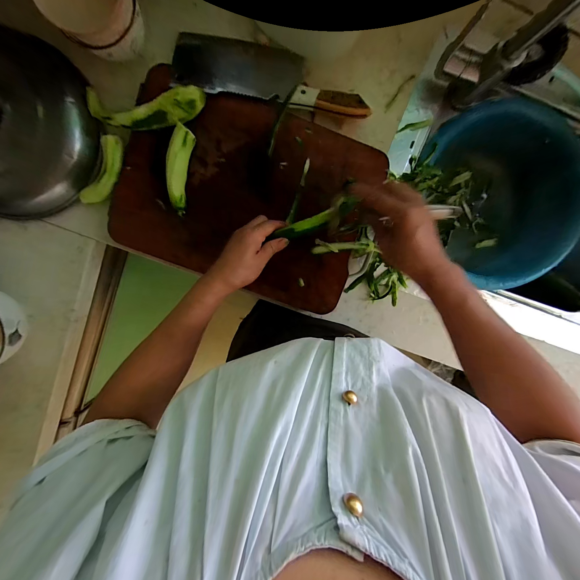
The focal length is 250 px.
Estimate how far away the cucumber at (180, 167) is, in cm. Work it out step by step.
Endpoints: (185, 126), (173, 208)
Actual size ≈ 12.5 cm
Apparent size = sqrt((185 - 173)^2 + (208 - 126)^2) = 83 px
Depth = focal length * actual size / apparent size = 250 * 12.5 / 83 = 37.7 cm
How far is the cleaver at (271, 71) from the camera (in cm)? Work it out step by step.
Endpoints: (172, 67), (364, 101)
Actual size ≈ 30.1 cm
Apparent size = sqrt((364 - 172)^2 + (101 - 67)^2) = 195 px
Depth = focal length * actual size / apparent size = 250 * 30.1 / 195 = 38.6 cm
